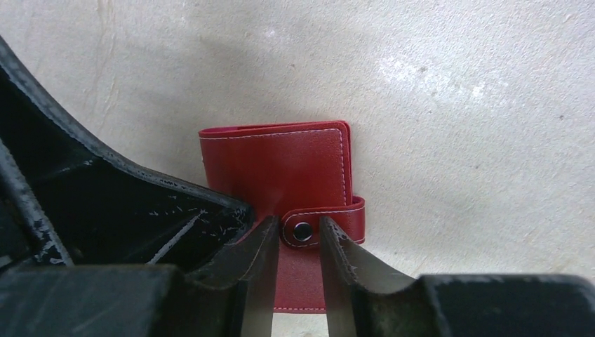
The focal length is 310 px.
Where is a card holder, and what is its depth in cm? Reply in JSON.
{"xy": [278, 165], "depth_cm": 14.4}
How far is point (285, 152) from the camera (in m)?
0.14
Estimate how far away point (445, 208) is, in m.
0.16
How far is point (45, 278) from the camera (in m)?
0.03
